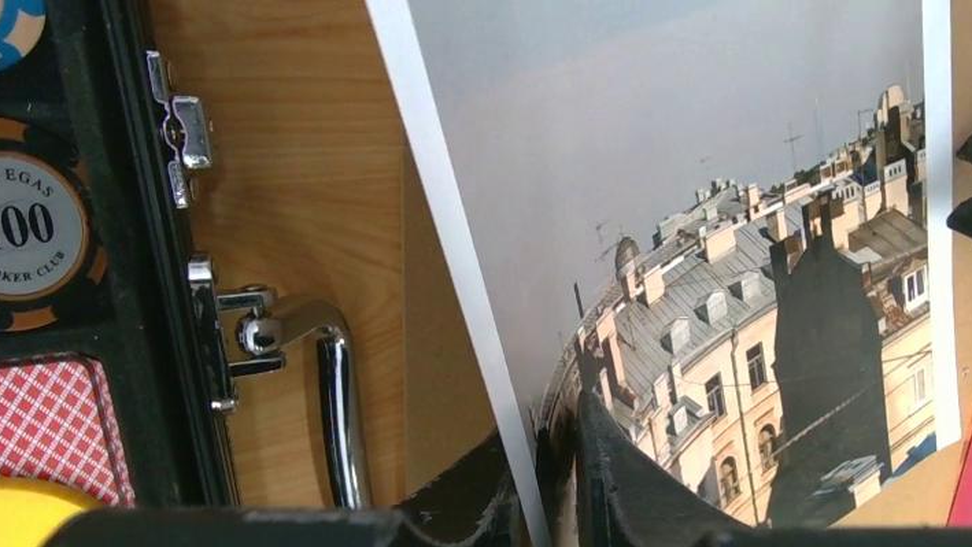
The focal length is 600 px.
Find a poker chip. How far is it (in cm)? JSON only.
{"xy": [37, 252], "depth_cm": 11.7}
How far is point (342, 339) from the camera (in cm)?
16.6
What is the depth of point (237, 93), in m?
0.147
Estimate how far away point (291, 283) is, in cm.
16.2
